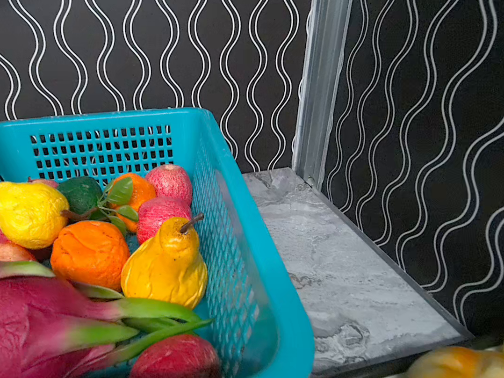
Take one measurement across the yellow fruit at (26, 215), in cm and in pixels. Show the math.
Actual span ≈ 5.1 cm
Endpoints: (26, 247), (28, 183)
Span in pixels = √((28 - 26)² + (247 - 183)²) = 64 px
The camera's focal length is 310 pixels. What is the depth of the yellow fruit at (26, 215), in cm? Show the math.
Distance = focal length · actual span / span in pixels = 310 · 5.1 / 64 = 24.7 cm
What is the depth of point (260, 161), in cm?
52.4
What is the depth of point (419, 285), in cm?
35.5
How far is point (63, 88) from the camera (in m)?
0.412
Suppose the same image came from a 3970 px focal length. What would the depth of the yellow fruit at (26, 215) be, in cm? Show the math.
Distance = focal length · actual span / span in pixels = 3970 · 5.1 / 64 = 316.4 cm
